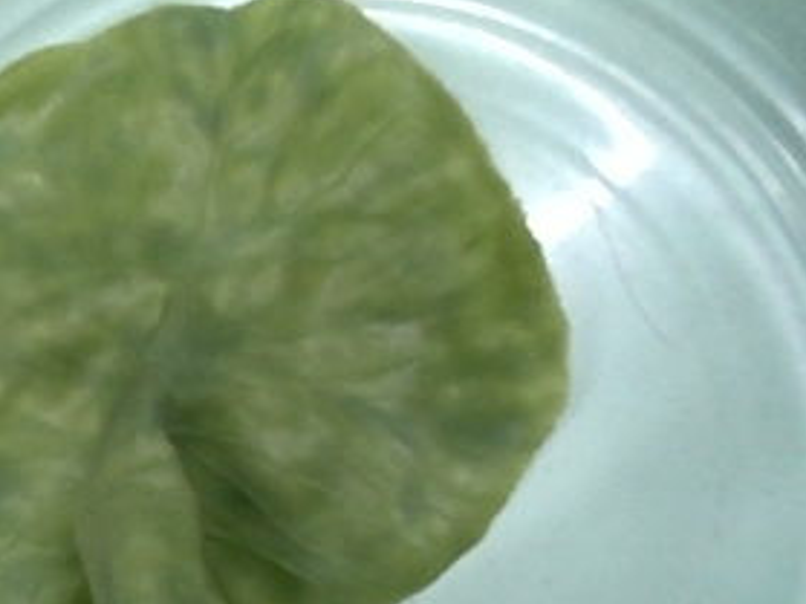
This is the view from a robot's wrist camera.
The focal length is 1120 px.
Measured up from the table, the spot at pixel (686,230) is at 0 centimetres.
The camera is 17 centimetres above the table.
